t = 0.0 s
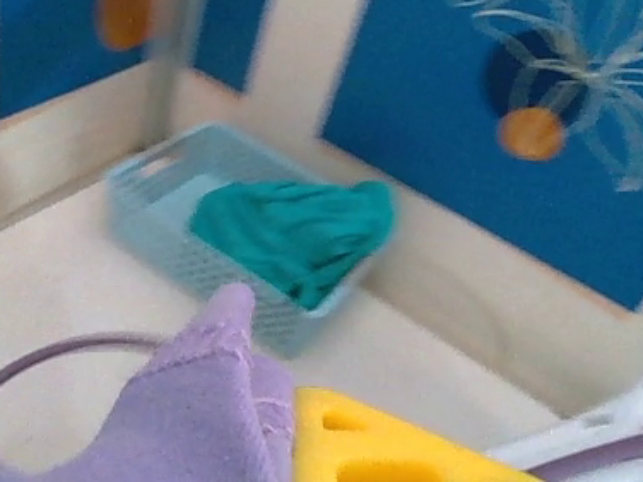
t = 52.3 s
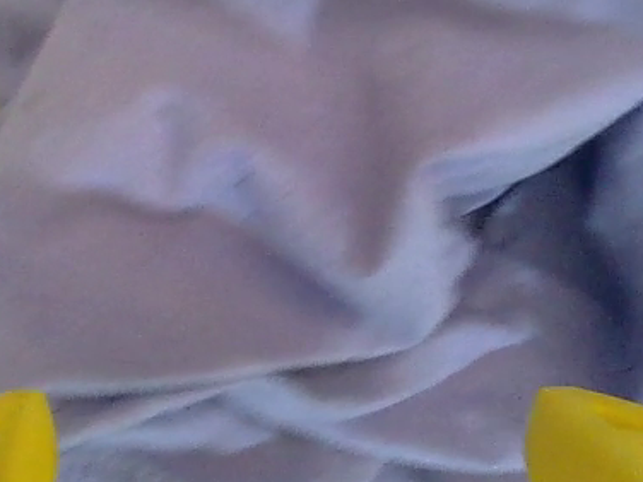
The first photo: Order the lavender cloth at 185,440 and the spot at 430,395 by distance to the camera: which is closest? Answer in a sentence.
Between the spot at 430,395 and the lavender cloth at 185,440, the nearer to the camera turns out to be the lavender cloth at 185,440.
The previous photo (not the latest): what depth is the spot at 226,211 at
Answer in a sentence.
The range from the camera to the spot at 226,211 is 71.6 cm.
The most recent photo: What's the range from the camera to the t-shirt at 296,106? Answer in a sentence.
Relative to the camera, the t-shirt at 296,106 sits at a depth of 14.5 cm.
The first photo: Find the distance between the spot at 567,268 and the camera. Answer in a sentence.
The range from the camera to the spot at 567,268 is 76.8 cm.
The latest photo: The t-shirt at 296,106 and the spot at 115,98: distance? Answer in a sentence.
Taking depth into account, the t-shirt at 296,106 and the spot at 115,98 are 4.0 cm apart.
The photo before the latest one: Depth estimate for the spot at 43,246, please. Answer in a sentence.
Along the camera's viewing axis, the spot at 43,246 is 74.3 cm out.
